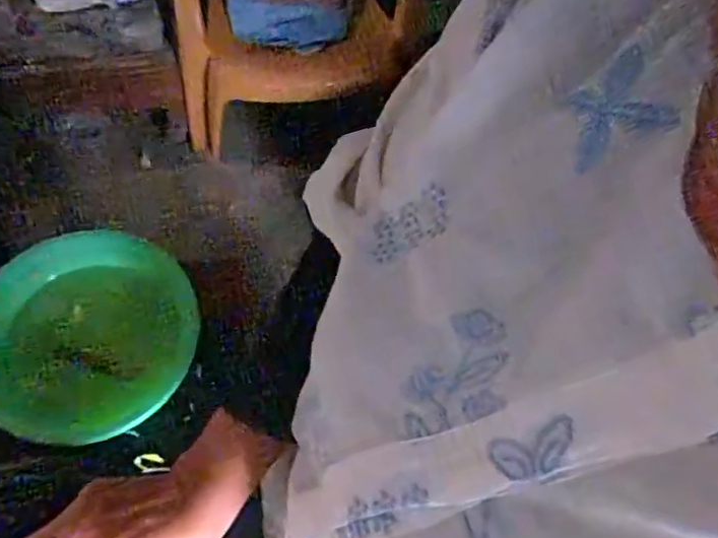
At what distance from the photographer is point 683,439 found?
18.1cm

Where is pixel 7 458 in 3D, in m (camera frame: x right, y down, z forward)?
(-0.345, 0.186, 0.603)

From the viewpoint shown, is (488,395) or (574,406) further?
(488,395)

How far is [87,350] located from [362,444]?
0.512 m

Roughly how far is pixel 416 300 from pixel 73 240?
557 mm

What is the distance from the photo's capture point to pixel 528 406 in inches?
8.68

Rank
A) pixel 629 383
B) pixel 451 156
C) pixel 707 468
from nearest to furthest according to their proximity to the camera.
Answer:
pixel 707 468 → pixel 629 383 → pixel 451 156

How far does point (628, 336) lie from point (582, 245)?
0.036 metres

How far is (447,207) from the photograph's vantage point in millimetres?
273

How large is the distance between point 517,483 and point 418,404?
0.052m

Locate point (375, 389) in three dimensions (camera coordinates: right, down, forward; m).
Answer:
(0.007, 0.052, 0.271)

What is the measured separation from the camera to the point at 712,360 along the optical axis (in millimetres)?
180

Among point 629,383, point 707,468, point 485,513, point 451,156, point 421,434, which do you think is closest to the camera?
point 707,468

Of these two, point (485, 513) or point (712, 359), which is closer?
point (712, 359)

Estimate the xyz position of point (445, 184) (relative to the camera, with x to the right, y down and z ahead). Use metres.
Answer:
(0.038, -0.038, 0.276)

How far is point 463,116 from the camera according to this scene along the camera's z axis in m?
0.267

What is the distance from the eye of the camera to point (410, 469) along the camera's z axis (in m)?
0.247

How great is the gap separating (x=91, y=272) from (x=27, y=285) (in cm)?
6.8

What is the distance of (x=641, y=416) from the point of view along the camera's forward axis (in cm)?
19.2

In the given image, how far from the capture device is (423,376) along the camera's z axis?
256 mm

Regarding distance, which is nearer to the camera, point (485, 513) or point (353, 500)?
point (485, 513)

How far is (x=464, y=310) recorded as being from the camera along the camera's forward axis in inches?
9.91

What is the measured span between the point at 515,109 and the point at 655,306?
9.4cm
